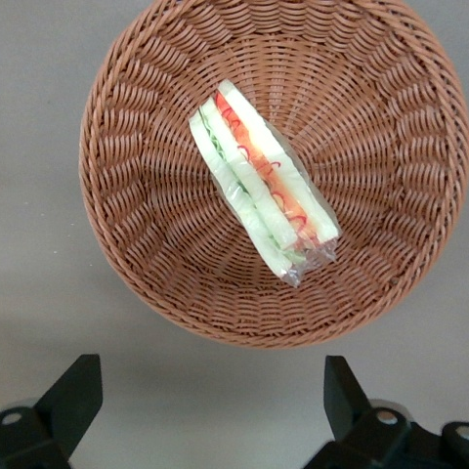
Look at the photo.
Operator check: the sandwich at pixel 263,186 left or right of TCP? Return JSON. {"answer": "right"}
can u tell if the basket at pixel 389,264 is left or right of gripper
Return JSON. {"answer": "right"}
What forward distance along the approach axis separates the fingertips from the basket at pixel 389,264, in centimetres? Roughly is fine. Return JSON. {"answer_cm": 16}
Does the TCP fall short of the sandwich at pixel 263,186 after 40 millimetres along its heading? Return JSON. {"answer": true}
